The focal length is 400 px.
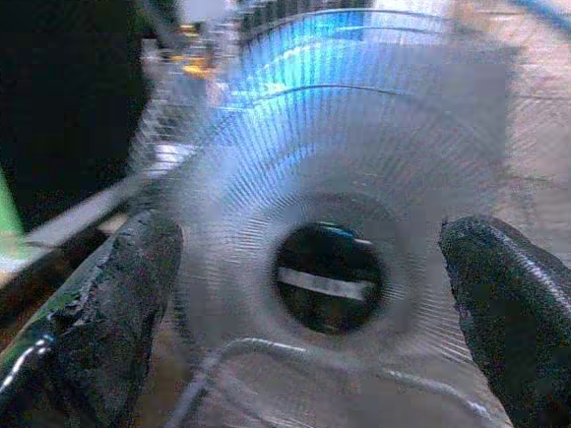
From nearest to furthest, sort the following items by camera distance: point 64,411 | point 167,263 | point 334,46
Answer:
point 64,411, point 167,263, point 334,46

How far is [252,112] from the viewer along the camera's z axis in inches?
11.06

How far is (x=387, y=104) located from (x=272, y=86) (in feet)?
0.26

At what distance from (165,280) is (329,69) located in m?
0.20

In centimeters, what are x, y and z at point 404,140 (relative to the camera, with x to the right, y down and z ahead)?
(7.5, -4.7, 25.2)

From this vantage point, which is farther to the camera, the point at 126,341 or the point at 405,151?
the point at 405,151

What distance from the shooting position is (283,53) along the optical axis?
0.26 m

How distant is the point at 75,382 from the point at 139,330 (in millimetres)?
16

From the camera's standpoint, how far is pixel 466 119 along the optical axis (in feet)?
0.78

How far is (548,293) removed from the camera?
0.07 meters

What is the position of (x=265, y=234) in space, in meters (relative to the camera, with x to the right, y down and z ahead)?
(-0.015, 0.015, 0.293)

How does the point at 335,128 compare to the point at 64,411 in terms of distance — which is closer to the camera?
the point at 64,411

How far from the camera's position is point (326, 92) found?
26.0cm

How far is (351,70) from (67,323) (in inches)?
9.06

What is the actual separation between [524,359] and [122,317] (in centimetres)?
7.2

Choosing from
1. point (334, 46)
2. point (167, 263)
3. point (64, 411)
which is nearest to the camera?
point (64, 411)

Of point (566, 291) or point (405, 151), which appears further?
point (405, 151)

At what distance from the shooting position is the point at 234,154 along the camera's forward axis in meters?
0.30

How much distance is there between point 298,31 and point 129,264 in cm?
22.1

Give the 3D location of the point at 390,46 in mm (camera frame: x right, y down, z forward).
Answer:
(64, -102, 239)

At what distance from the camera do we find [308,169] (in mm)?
275

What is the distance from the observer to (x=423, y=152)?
0.25m

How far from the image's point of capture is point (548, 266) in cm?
7.1
